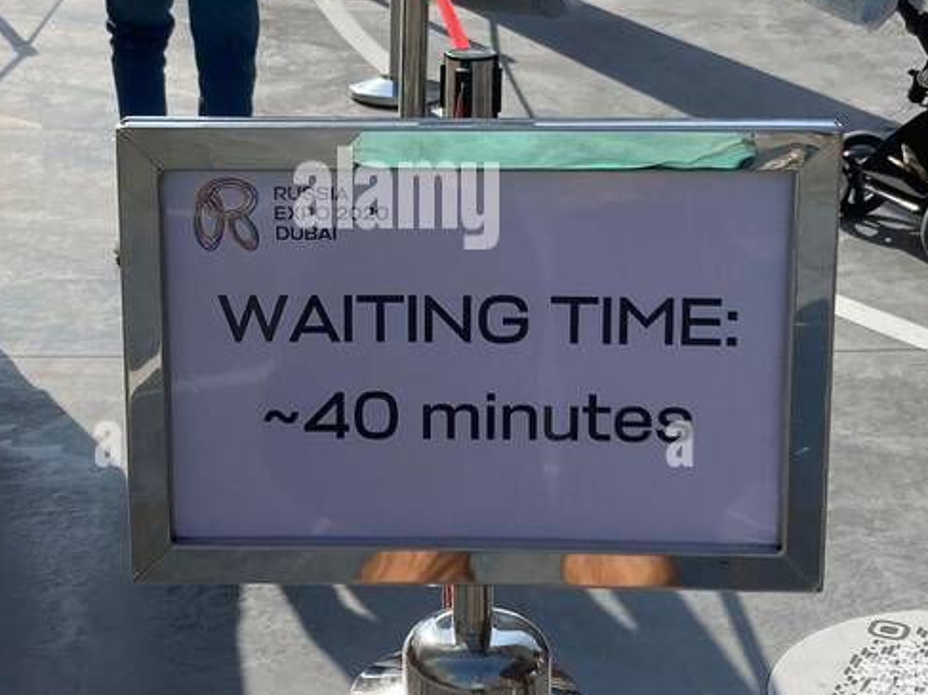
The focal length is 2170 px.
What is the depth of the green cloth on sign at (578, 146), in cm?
205.5
